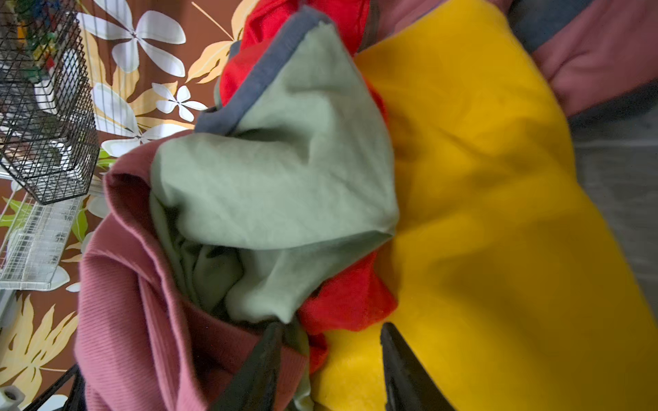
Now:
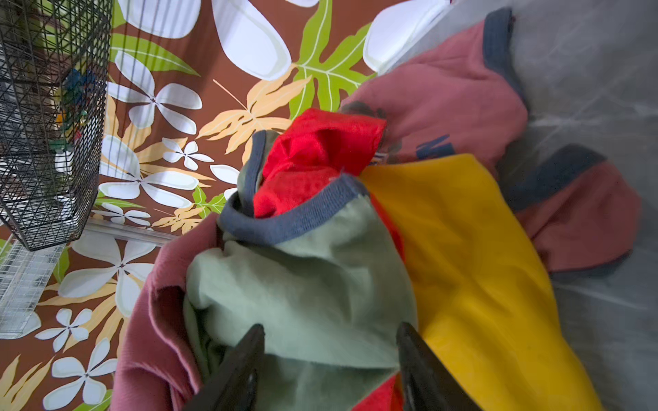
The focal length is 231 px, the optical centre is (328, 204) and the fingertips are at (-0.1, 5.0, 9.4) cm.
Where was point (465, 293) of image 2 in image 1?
[461, 158]
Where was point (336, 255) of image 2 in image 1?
[293, 98]
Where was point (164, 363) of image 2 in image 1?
[129, 252]
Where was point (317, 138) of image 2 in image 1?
[288, 11]
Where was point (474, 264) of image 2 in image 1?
[472, 122]
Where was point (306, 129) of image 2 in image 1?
[275, 3]
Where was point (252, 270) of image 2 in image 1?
[208, 141]
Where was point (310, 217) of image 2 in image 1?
[267, 67]
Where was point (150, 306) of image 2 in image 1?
[109, 195]
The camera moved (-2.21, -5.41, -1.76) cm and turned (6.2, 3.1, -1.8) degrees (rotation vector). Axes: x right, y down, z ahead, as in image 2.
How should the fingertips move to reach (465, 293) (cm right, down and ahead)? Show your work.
Match in image 1: (461, 158)
Lens distortion: small, but non-square pixels can throw off triangulation
Depth ≈ 12.8 cm
Right of the camera ≈ 7.6 cm
Down from the camera ≈ 4.6 cm
Offset = (right, down, depth) - fingertips = (7.6, 4.6, 12.8) - (-0.1, 5.0, 9.4) = (7.7, -0.4, 3.4) cm
Between the fingers? no
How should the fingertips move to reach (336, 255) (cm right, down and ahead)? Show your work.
Match in image 1: (293, 98)
Lens distortion: small
With the camera's turn undone = (293, 98) rotated by (-6.2, -3.1, 1.8) degrees = (285, 125)
Parallax in y = 125 - 255 = -130 px
Pixels from centre = 125 - 204 = -79 px
Depth = (focal length * move down - pixels from centre * move ahead) / parallax = (231 * (-5.41) - (-79) * (-1.76)) / (-130) = (-1249.71 - 139.04) / (-130) = -1388.75 / (-130) = 10.7 cm
Right of the camera ≈ 0.4 cm
Down from the camera ≈ 2.2 cm
Offset = (right, down, depth) - fingertips = (0.4, 2.2, 10.7) - (-0.1, 5.0, 9.4) = (0.5, -2.8, 1.3) cm
Between the fingers? no
